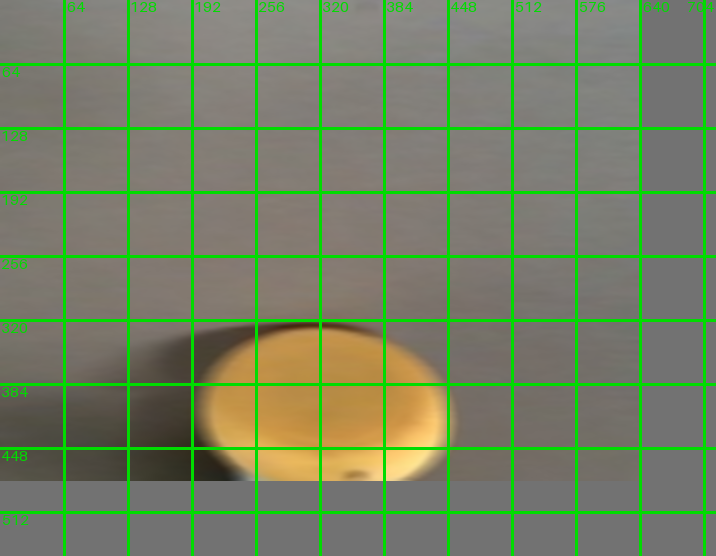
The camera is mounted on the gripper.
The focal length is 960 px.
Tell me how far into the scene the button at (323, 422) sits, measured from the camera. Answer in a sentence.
The distance between the camera and the button at (323, 422) comes out to 5.8 inches.
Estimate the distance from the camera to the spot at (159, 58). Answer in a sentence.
The scene depth at the spot at (159, 58) is 5.6 inches.
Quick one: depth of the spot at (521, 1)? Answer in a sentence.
From where the picture was taken, the spot at (521, 1) is about 5.8 inches away.
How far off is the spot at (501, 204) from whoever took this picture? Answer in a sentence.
Looking through the camera, the spot at (501, 204) is about 6.3 inches away.
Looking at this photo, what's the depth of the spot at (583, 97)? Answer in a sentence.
The depth of the spot at (583, 97) is 6.1 inches.
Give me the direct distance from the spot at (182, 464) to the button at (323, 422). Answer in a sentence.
From the spot at (182, 464) to the button at (323, 422) it is 1.6 inches.
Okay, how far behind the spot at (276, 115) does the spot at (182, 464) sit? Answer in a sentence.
The additional distance from the camera to the spot at (182, 464), beyond the spot at (276, 115), is 1.0 inches.
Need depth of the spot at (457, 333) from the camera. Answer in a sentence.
Along the camera's viewing axis, the spot at (457, 333) is 6.7 inches out.
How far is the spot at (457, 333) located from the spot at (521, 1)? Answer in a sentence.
The spot at (457, 333) and the spot at (521, 1) are 2.2 inches apart.
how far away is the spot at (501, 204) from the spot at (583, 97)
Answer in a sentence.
A string stretched from the spot at (583, 97) to the spot at (501, 204) would measure 0.8 inches.
